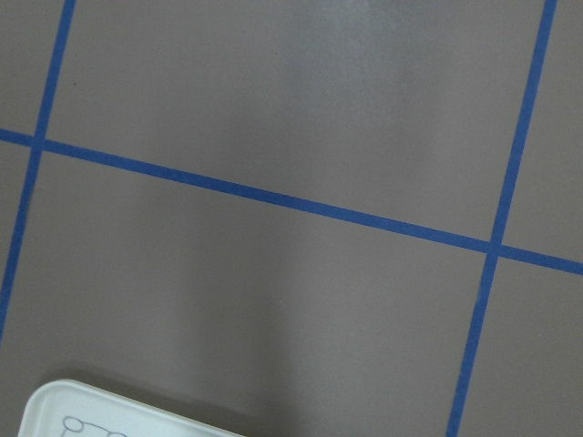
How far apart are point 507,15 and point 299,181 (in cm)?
22.3

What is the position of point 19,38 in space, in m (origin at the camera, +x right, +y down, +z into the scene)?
(-0.238, -0.156, 0.366)

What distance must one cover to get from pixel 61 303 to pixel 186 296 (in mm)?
111

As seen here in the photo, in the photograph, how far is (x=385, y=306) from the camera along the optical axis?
1.176 feet

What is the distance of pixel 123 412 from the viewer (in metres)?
0.362

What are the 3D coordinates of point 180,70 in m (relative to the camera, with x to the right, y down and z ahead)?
(-0.095, -0.126, 0.361)

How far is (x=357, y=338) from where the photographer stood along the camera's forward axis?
0.360m

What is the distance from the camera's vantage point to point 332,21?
356 millimetres

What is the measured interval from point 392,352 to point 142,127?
0.947 ft

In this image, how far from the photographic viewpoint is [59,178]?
14.42 inches

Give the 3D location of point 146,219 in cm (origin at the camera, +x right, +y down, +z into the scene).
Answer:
(-12.6, 0.3, 36.4)

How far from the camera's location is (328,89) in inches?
14.07

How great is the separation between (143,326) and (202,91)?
0.210 metres

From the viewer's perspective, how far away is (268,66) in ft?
1.177

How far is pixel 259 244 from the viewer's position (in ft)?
1.185

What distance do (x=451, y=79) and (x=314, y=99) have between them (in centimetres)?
11.6

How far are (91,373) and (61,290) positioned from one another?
7.7 cm

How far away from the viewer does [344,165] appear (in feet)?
1.174
